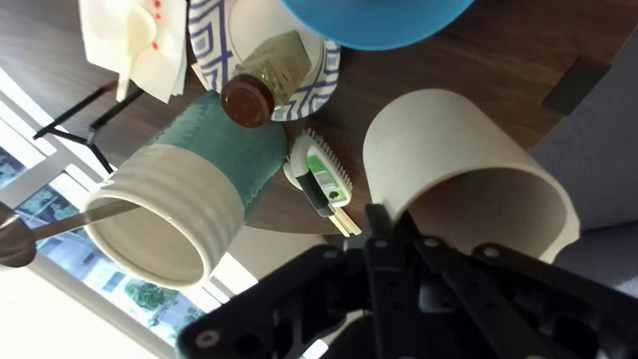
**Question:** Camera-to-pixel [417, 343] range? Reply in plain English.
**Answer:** It's roughly 7.4 cm from the lens.

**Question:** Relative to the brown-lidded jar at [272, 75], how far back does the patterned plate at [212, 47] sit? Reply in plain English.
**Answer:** My estimate is 5.6 cm.

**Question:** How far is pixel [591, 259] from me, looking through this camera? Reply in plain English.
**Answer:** Roughly 109.4 cm from the viewpoint.

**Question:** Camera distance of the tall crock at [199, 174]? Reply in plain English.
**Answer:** Estimated at 33.6 cm.

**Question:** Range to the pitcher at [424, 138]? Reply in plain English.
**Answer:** The pitcher at [424, 138] sits about 16.6 cm away.

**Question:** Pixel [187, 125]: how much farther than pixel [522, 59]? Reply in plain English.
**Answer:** Approximately 5.4 cm.

